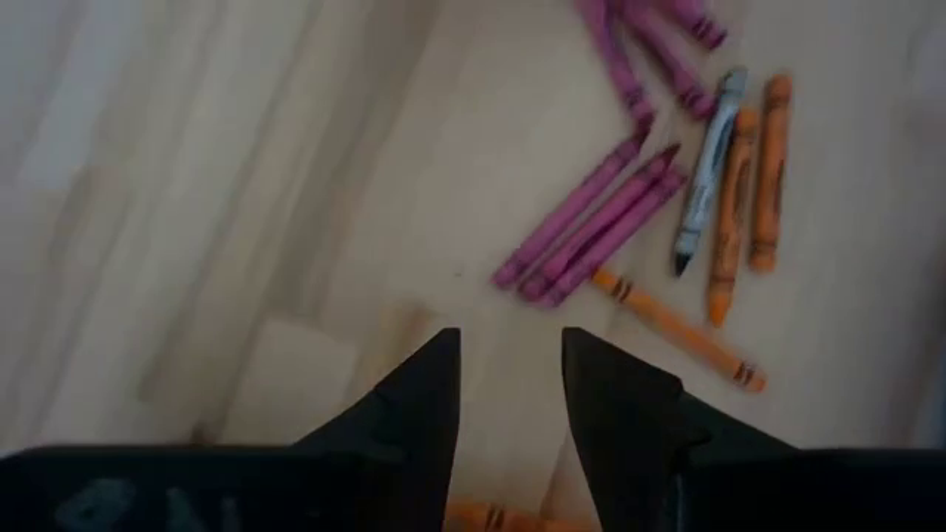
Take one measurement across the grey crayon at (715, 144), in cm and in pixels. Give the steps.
Physical size ≈ 9.2 cm
Edge pixels: (678, 275), (737, 68)
Size in the image = √((737 - 678)² + (275 - 68)²) = 215 px
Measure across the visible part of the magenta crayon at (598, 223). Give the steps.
Physical size ≈ 9.2 cm
Edge pixels: (523, 297), (678, 145)
Size in the image = √((678 - 523)² + (297 - 145)²) = 217 px
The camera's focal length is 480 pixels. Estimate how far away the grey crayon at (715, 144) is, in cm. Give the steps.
Depth = focal length × physical size / size in the image = 480 × 9.2 / 215 = 20.5 cm
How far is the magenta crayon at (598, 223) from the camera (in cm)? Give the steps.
Depth = focal length × physical size / size in the image = 480 × 9.2 / 217 = 20.4 cm
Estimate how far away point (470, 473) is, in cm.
19.7
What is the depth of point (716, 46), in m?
0.202
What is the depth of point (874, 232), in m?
0.203
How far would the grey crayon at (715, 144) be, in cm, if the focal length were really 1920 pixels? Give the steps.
Depth = focal length × physical size / size in the image = 1920 × 9.2 / 215 = 82.2 cm
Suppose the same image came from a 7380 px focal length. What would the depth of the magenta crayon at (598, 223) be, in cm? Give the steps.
Depth = focal length × physical size / size in the image = 7380 × 9.2 / 217 = 312.9 cm
